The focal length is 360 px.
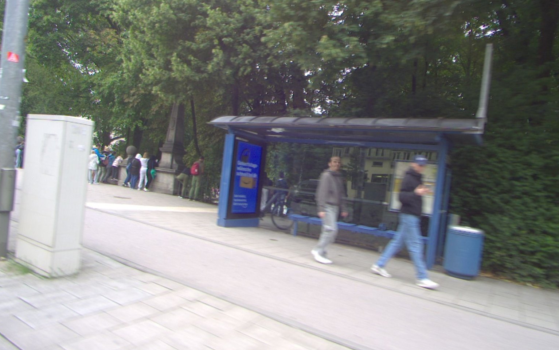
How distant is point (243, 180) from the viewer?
8828 mm

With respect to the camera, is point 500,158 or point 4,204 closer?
point 4,204

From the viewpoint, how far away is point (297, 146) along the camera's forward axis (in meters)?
9.71

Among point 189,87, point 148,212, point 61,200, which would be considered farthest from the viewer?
point 189,87

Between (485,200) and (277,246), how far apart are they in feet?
13.8

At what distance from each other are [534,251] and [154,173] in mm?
13856

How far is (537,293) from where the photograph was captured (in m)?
5.43

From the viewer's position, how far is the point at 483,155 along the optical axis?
6.98m

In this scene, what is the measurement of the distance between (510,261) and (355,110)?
4.39m

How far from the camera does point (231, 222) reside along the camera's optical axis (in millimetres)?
8535

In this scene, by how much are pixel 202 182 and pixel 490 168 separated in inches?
415

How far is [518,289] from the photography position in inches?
222

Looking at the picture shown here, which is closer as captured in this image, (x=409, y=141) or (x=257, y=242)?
(x=257, y=242)

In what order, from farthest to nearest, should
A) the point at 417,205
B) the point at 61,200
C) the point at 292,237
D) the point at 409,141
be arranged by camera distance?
the point at 292,237 → the point at 409,141 → the point at 417,205 → the point at 61,200

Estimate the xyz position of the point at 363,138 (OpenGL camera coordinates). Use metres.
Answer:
(1.88, 0.79, -8.00)

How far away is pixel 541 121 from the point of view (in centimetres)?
669

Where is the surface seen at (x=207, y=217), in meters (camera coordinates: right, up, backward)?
(-1.94, -1.09, -9.71)

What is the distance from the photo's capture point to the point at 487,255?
6738mm

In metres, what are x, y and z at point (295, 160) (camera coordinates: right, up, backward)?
(0.44, 0.38, -9.77)

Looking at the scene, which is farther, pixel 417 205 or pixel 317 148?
pixel 317 148

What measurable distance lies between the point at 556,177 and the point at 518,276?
207cm

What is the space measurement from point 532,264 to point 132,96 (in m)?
16.8

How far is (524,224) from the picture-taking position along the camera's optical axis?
6.29 meters
